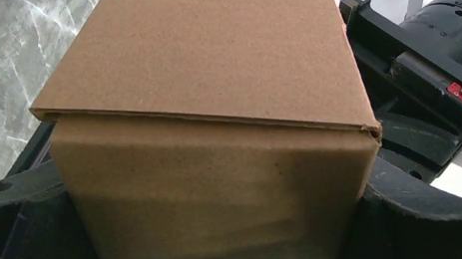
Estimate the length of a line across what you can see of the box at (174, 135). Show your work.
True size ≈ 6.1 cm
Edge pixels: (65, 184), (352, 57)
Size in pixels = sqrt((352 - 65)^2 + (184 - 57)^2) = 314 px
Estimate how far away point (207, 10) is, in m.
0.094
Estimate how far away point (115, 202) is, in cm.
7.3
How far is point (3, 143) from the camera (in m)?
0.264
